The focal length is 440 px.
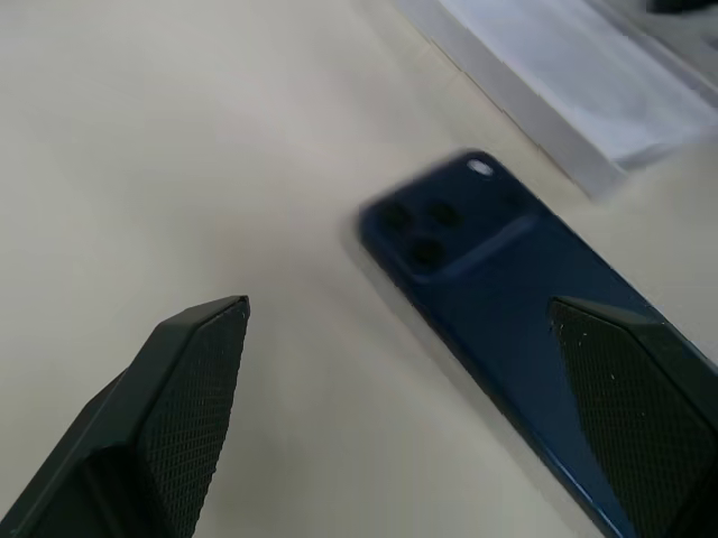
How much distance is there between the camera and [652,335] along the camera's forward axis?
72 mm

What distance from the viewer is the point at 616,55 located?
24.3 centimetres

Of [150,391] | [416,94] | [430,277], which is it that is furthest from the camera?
[416,94]

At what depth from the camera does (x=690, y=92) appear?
0.24 meters

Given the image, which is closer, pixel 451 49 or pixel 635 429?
pixel 635 429

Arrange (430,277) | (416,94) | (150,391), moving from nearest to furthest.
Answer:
(150,391), (430,277), (416,94)

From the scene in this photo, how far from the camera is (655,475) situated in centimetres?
6.5

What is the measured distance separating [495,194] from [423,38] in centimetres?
11.4

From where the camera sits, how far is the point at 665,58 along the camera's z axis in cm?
24.5

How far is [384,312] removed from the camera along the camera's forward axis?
0.16 metres

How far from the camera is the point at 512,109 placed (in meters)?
0.22

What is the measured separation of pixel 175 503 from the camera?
0.06m

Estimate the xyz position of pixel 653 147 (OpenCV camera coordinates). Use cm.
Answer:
(14.0, -5.9, 20.9)

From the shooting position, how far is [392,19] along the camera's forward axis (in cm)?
24.7

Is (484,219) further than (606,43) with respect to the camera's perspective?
No

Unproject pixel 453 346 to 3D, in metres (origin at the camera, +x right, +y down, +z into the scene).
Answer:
(0.033, 0.027, 0.155)

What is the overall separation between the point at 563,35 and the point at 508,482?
0.779ft

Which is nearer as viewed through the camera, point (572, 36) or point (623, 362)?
point (623, 362)

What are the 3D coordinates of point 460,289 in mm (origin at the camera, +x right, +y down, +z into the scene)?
(36, 7, 160)

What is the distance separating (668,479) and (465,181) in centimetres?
14.0

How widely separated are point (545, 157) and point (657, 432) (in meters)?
0.17

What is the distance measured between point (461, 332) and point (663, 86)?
7.66 inches

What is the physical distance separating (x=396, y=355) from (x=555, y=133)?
0.14 m
